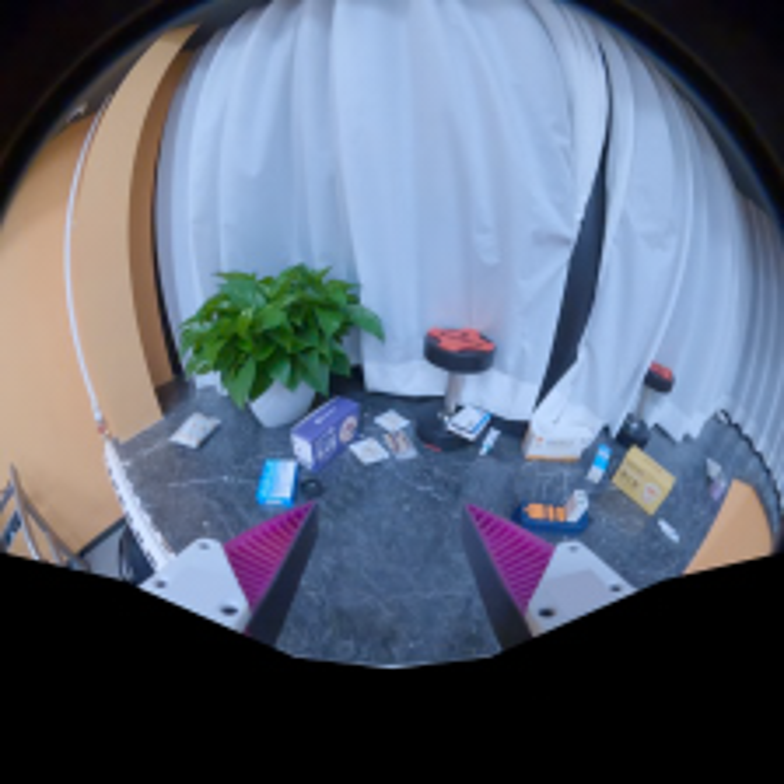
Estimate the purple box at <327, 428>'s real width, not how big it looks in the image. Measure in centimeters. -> about 9.5 centimeters
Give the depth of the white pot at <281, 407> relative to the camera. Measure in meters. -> about 0.731 meters
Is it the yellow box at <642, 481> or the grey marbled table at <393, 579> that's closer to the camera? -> the grey marbled table
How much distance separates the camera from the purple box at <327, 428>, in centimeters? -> about 64.9 centimeters
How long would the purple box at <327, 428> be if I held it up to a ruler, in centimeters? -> about 19.7 centimeters
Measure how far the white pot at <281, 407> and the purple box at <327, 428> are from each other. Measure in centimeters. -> about 16.3 centimeters
